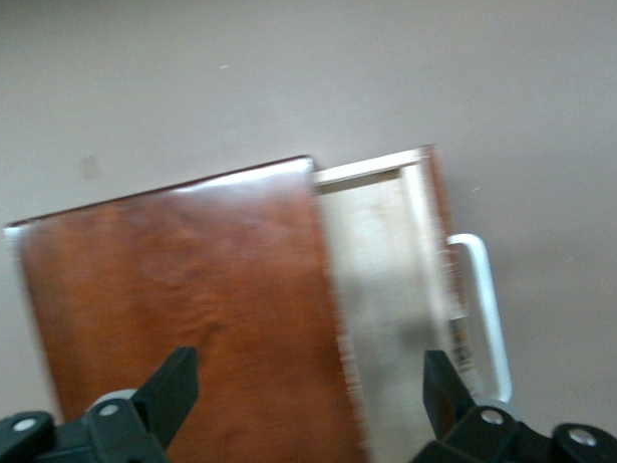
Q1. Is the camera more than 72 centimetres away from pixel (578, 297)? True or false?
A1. false

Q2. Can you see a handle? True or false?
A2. true

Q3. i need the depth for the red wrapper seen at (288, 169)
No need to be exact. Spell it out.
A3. red wrapper not visible

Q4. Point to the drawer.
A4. (380, 280)

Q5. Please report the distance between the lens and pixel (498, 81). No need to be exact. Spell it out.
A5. forty-six centimetres

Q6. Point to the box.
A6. (186, 290)

